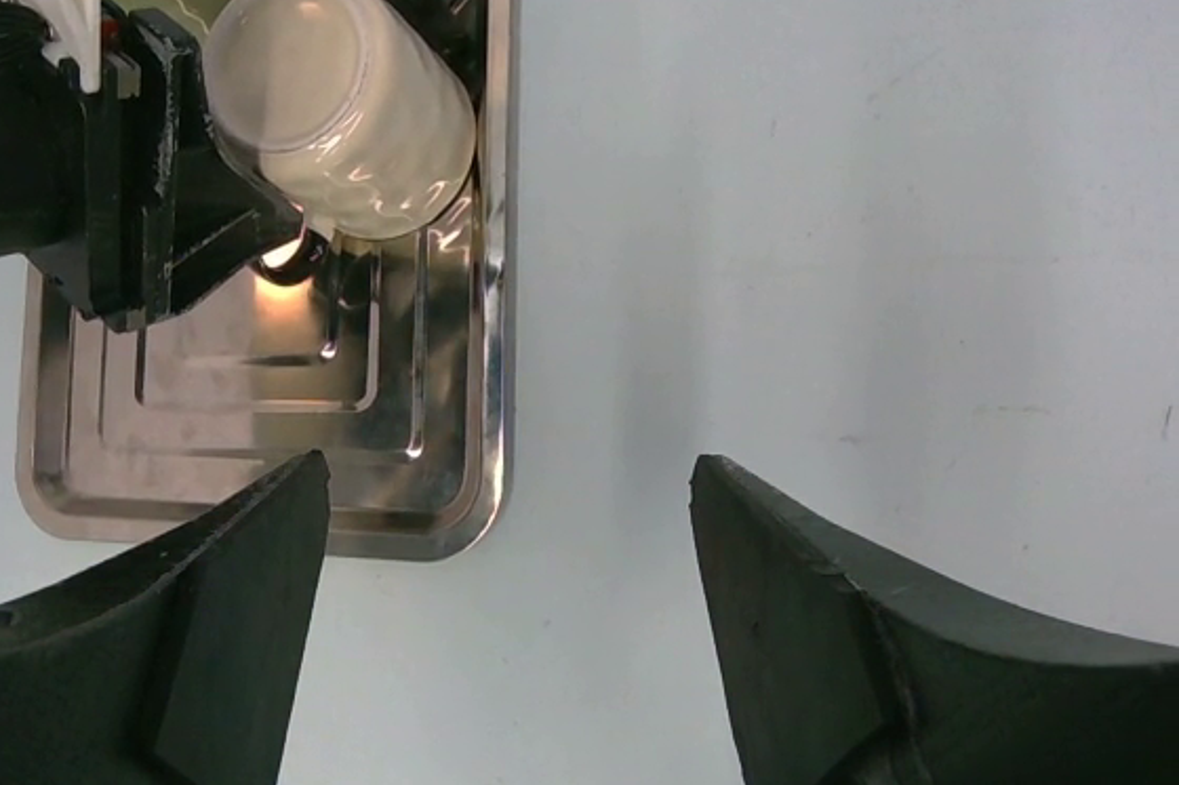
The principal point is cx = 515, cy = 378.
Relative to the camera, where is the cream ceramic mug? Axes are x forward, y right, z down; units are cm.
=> 28.5, -6.4, -9.7
